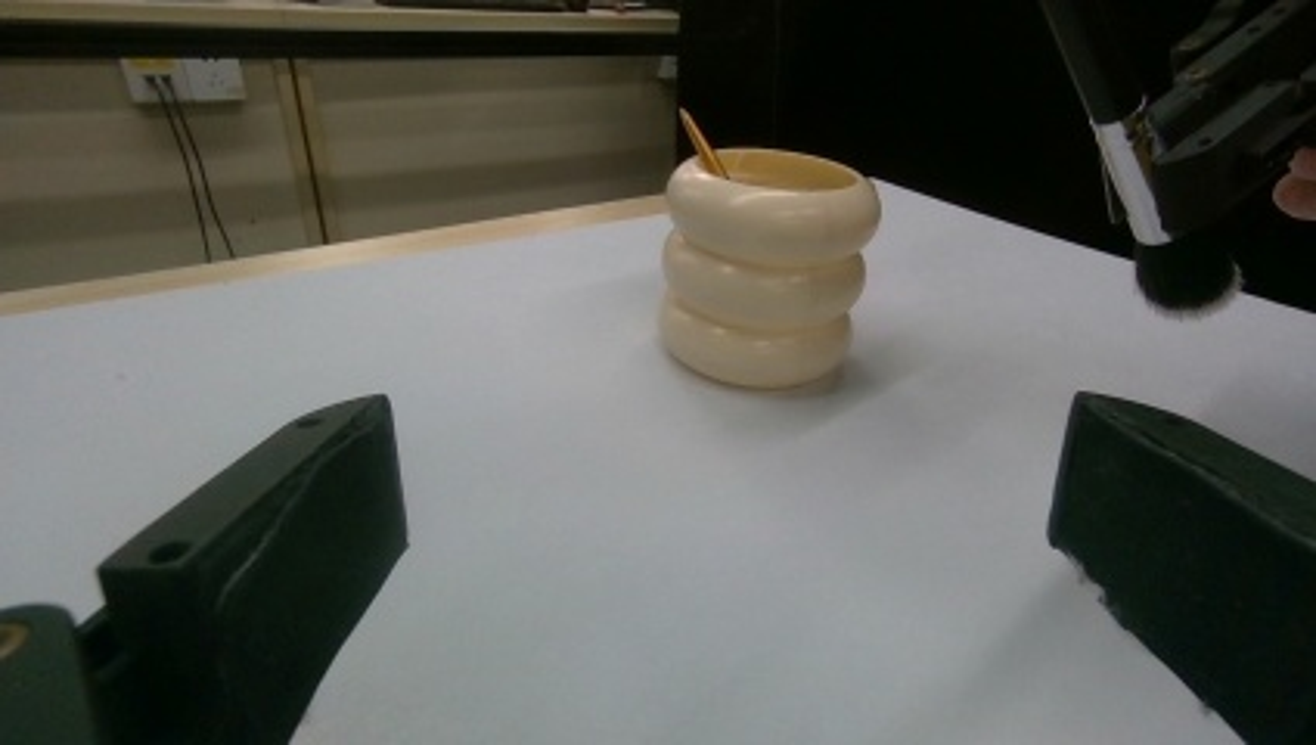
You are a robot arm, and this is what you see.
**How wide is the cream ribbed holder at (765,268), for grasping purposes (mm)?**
97 mm

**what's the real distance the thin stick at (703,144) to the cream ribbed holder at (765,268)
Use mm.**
75 mm

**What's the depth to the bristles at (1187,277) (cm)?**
19.3 cm

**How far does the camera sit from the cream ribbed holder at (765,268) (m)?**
0.305 m

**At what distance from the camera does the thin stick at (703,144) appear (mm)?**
331 mm

